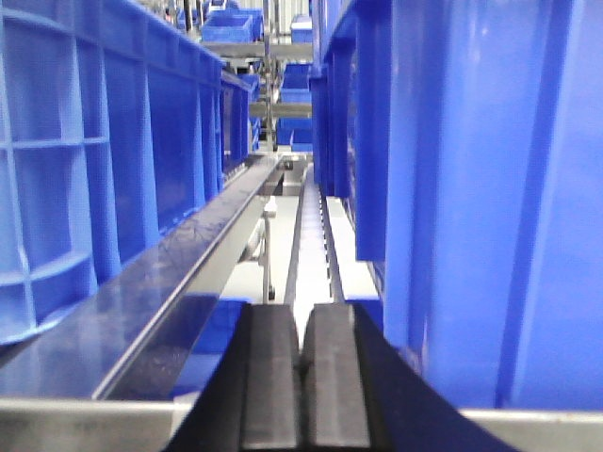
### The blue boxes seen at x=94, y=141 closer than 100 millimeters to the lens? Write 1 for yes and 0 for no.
0

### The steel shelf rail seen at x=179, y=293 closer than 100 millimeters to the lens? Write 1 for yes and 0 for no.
0

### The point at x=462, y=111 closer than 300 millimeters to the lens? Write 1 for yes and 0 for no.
1

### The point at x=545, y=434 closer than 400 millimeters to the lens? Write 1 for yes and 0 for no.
1

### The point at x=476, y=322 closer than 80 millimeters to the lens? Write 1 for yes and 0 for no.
0

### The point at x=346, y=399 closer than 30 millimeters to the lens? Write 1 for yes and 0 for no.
0

